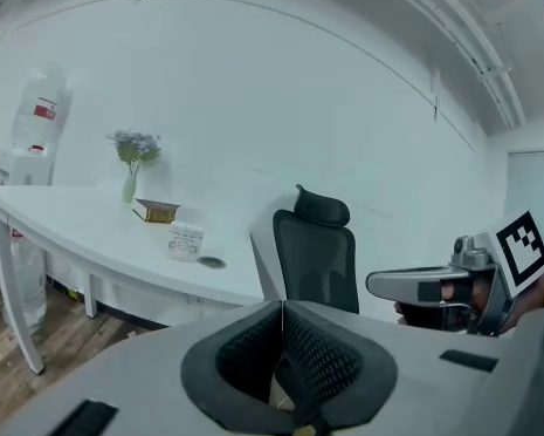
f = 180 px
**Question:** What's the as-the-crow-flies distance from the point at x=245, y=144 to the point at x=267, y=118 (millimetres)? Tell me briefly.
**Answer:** The point at x=267, y=118 lies at a distance from the point at x=245, y=144 of about 190 mm.

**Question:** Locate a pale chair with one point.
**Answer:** I can't tell, because I don't see any pale chair.

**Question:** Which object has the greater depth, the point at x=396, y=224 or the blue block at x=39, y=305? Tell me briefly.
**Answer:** I can't answer that: there isn't a blue block in the photo.

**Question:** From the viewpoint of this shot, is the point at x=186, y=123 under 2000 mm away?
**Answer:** yes

